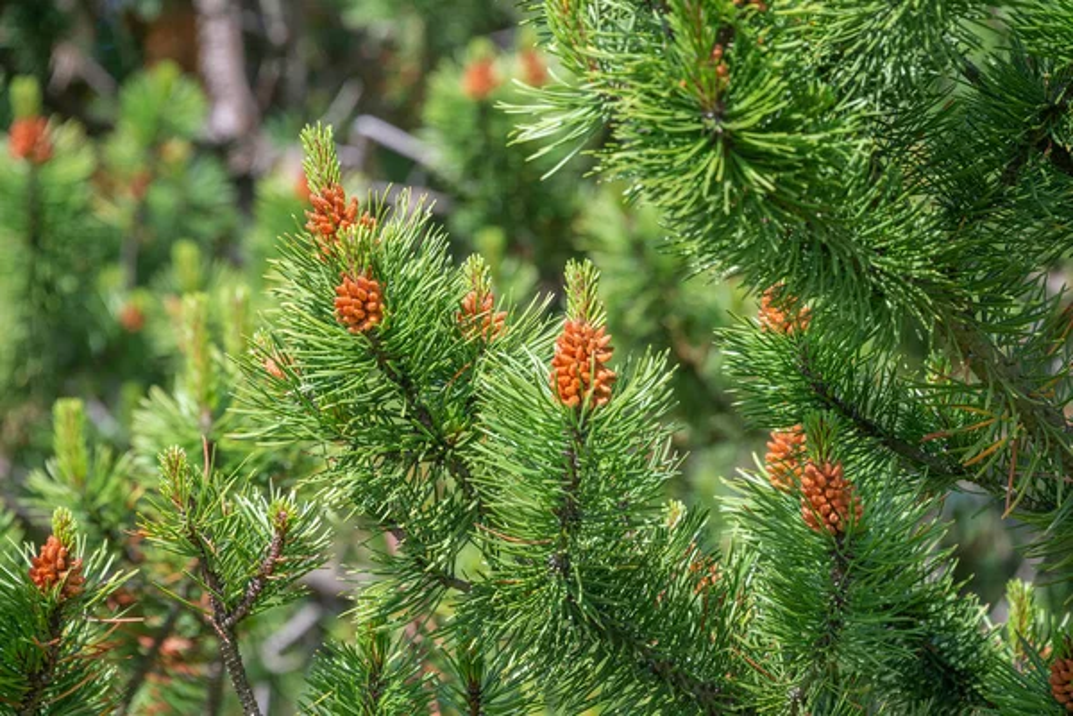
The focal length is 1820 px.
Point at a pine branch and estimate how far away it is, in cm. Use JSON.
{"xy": [877, 428], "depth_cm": 87.0}
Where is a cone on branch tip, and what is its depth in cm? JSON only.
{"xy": [582, 344], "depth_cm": 75.6}
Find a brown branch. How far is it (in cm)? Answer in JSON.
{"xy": [261, 573], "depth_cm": 82.8}
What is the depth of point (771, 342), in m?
0.870
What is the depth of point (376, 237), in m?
0.810
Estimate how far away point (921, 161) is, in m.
0.844
